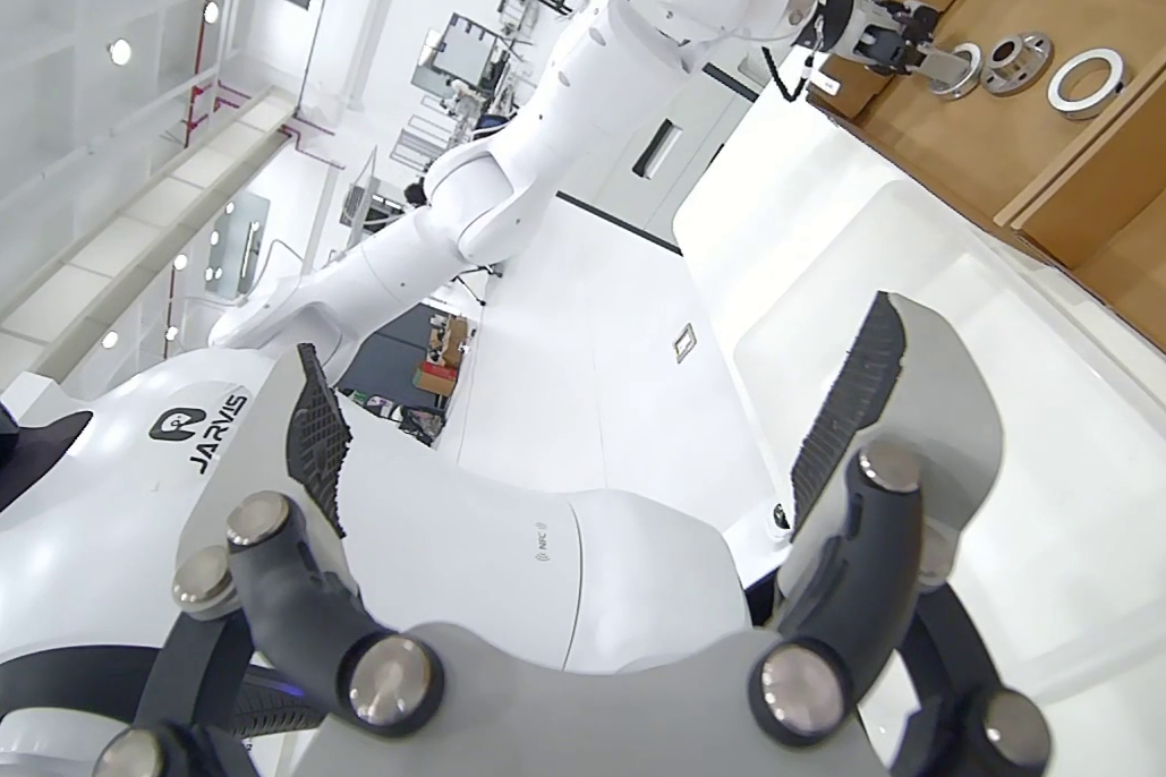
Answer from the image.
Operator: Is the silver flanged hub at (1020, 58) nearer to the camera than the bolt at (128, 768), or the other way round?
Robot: bolt
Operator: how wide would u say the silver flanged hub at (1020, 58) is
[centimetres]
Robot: 5.9
